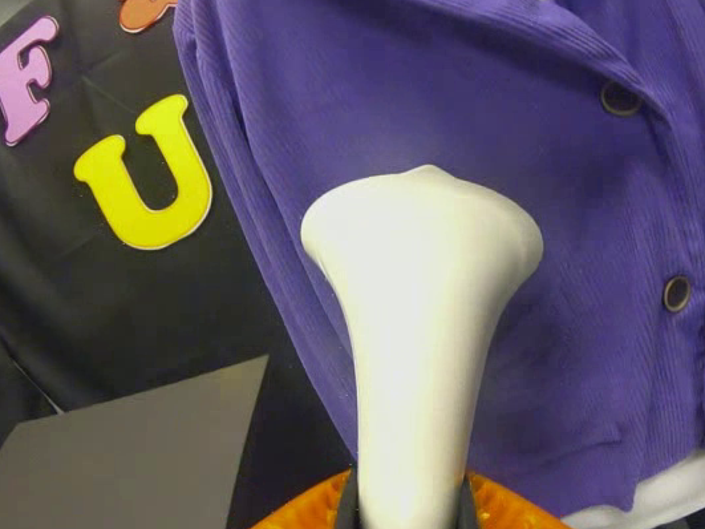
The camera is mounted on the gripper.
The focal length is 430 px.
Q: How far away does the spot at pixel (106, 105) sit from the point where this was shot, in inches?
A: 29.6 in
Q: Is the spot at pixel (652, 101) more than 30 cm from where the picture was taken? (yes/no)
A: no
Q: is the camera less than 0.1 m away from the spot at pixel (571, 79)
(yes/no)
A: no
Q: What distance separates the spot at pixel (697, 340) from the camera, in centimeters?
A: 19.2 cm
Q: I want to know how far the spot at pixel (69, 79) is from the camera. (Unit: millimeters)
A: 721 mm
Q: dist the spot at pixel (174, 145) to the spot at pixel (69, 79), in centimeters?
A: 35.1 cm
